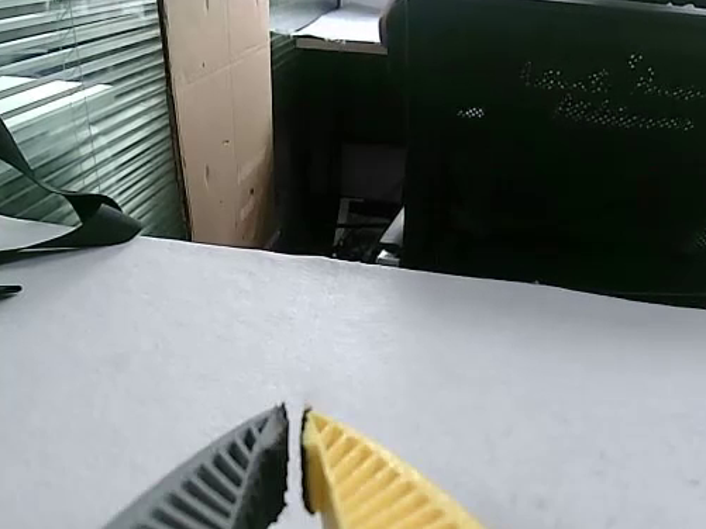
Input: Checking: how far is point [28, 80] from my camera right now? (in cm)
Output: 72.8
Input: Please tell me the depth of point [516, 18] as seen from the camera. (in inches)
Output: 19.2
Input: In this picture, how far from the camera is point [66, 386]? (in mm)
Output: 359
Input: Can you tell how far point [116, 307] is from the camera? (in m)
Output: 0.434
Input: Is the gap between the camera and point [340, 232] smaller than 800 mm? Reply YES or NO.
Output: NO.
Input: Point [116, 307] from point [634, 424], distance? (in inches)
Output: 13.2
